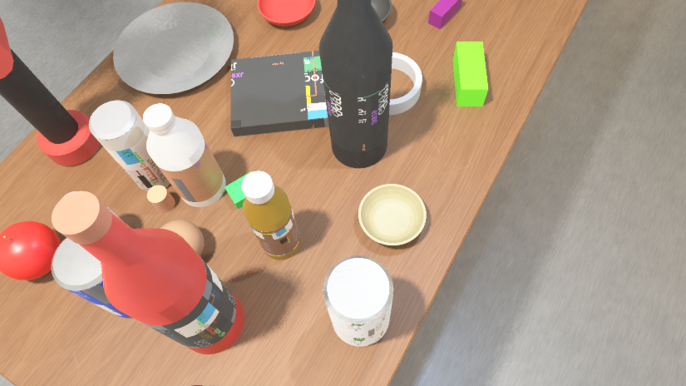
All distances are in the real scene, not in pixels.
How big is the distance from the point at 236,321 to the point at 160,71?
41.4cm

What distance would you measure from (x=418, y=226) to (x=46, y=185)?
1.640 ft

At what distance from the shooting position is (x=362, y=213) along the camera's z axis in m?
0.61

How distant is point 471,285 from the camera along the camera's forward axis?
4.627ft

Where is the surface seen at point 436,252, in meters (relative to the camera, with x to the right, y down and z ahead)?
(0.114, 0.072, 0.604)

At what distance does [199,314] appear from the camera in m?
0.45

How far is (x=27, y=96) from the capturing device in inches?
22.92

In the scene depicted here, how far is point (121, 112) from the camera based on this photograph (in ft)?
1.82

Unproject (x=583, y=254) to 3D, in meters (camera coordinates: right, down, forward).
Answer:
(0.692, 0.176, 1.436)

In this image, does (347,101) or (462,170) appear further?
(462,170)

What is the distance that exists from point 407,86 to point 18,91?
0.49 metres

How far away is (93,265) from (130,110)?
0.18 m

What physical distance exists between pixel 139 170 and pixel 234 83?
190mm

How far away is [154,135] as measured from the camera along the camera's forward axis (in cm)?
53.3

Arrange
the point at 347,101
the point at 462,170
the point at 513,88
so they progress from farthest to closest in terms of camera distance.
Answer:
1. the point at 513,88
2. the point at 462,170
3. the point at 347,101

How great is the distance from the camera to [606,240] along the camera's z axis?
145.2cm

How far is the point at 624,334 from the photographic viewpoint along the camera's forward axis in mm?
1329

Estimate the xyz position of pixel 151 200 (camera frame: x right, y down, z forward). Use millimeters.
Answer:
(-239, 10, 622)

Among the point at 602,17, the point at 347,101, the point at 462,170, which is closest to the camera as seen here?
the point at 347,101

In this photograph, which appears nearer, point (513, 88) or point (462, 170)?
point (462, 170)

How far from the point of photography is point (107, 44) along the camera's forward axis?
190.3 cm

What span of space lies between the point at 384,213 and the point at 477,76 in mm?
230

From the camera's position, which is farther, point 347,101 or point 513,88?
point 513,88
